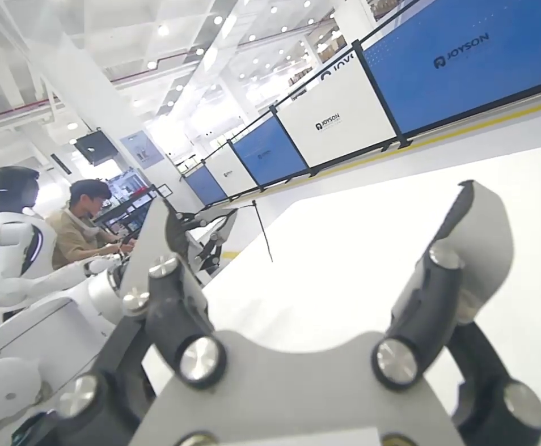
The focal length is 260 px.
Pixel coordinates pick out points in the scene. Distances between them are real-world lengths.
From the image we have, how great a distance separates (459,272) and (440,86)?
228.4cm

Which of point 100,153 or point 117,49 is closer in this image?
point 100,153

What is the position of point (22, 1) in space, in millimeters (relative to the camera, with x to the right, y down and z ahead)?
(-2665, -2447, 2888)

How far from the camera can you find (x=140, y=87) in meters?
4.914

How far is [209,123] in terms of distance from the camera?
5527mm

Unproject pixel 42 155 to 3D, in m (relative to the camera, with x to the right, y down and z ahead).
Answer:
(-3.322, -1.079, 4.328)

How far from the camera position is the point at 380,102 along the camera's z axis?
1.973 meters

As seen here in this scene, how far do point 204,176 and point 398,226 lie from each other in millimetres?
3795

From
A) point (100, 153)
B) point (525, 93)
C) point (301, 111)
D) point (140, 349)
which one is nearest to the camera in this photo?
point (140, 349)

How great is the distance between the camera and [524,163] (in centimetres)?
33.5

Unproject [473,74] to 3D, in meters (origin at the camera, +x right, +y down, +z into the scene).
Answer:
(1.468, -1.069, 1.451)

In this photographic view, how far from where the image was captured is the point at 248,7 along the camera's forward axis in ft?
14.066

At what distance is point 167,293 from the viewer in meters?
0.085

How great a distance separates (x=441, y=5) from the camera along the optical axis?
52.31 inches

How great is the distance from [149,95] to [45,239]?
4739mm

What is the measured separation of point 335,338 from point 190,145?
5.745m

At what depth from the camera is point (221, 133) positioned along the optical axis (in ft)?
18.263

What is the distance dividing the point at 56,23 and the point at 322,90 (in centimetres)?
328.7

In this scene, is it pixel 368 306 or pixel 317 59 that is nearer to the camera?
pixel 368 306

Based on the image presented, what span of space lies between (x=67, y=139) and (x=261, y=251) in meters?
4.959

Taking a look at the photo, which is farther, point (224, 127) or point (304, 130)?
point (224, 127)

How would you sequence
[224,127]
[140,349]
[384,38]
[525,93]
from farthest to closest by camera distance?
[224,127] > [384,38] > [525,93] > [140,349]

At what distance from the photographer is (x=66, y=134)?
434.9 centimetres
